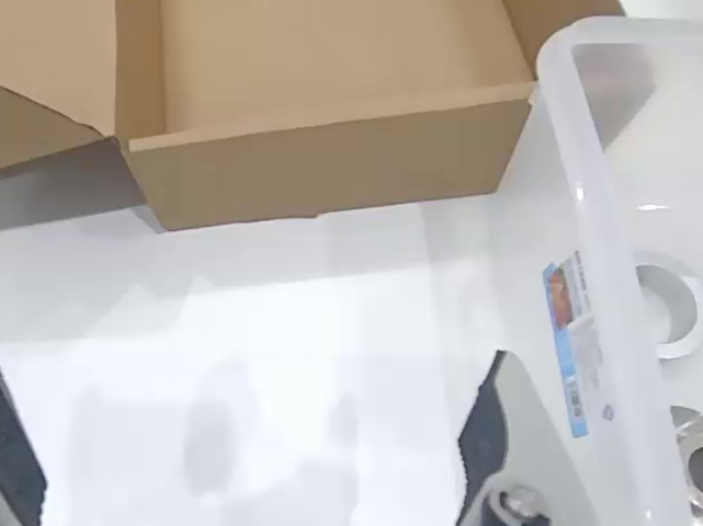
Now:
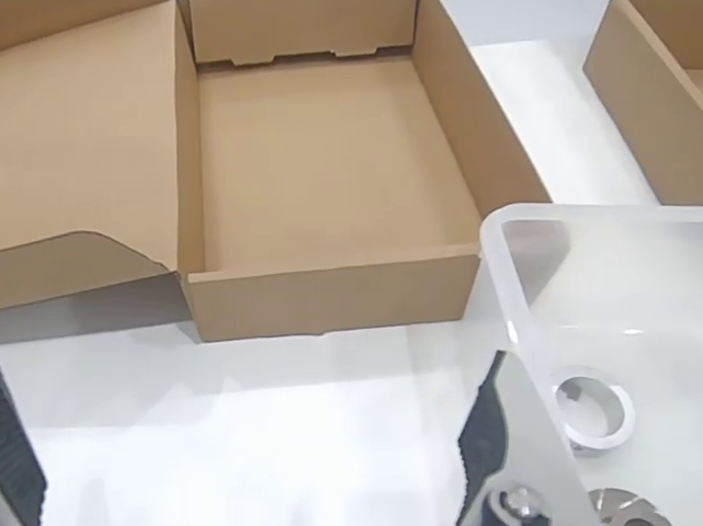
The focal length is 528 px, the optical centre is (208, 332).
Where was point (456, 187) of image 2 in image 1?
[493, 14]
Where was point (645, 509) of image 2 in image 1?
out of view
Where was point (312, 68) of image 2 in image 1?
out of view
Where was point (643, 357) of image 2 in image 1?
out of view
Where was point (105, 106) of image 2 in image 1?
out of view
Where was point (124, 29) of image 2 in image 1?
out of view
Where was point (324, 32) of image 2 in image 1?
out of view
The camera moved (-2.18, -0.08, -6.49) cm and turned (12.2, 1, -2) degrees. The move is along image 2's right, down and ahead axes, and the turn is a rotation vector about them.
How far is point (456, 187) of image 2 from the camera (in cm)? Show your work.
In image 1: (493, 14)
Lens distortion: too large to triangulate
Estimated depth ≈ 38.7 cm
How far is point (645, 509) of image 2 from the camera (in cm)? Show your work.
In image 1: out of view, so can't triangulate
Estimated depth ≈ 25.5 cm
